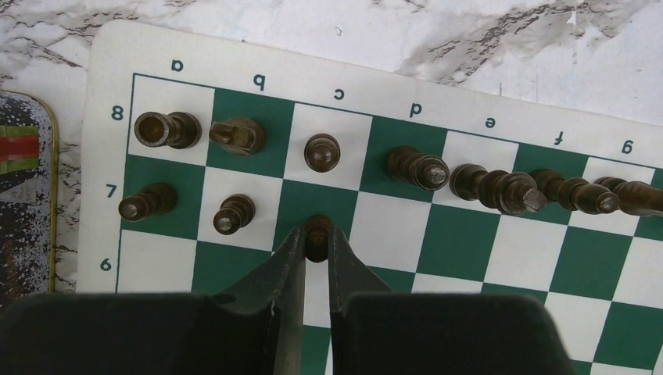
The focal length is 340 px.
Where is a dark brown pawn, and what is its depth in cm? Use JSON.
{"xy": [152, 201], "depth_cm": 14.5}
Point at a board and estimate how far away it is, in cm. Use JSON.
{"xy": [438, 244], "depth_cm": 17.2}
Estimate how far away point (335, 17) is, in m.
0.154
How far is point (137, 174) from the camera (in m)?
0.160
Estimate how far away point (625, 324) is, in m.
0.185
